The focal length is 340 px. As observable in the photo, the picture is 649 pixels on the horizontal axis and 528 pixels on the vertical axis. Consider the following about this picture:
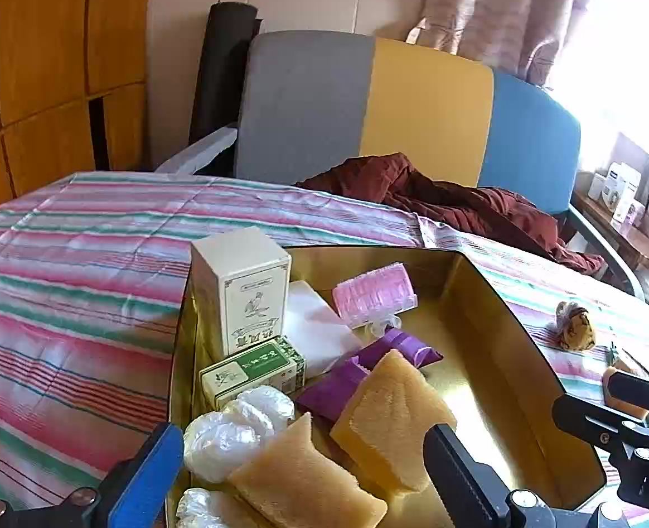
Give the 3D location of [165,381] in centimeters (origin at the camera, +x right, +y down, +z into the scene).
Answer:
(-12.5, 8.8, 23.6)

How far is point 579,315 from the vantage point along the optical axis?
0.325 meters

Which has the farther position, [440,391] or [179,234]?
[179,234]

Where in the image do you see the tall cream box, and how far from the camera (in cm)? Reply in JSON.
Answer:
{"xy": [243, 288], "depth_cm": 20.9}

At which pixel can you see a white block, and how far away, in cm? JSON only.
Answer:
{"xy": [316, 324], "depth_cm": 28.3}

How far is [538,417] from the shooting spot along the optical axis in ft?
0.745

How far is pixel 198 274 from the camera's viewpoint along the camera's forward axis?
0.225 meters

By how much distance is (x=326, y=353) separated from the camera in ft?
0.850

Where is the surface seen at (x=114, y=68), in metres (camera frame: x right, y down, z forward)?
(-0.714, -0.753, 0.918)

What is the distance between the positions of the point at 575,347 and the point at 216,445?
0.396 meters

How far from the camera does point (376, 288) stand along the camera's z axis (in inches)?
10.83

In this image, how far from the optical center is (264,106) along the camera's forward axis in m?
0.978

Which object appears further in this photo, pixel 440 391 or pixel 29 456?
pixel 440 391

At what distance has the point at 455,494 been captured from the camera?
0.074m

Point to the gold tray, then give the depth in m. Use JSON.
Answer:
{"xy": [517, 330], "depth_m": 0.267}

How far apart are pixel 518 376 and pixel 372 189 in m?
0.458

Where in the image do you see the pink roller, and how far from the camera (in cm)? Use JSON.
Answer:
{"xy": [373, 297], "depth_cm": 27.5}

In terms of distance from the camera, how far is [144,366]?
0.244 meters

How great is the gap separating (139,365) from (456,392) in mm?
269

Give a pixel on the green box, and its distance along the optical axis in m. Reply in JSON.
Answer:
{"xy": [254, 372], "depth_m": 0.216}

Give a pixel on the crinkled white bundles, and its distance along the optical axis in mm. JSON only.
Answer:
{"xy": [237, 436], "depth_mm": 165}

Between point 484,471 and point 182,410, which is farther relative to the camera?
point 182,410

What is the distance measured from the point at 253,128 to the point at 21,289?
0.848 m
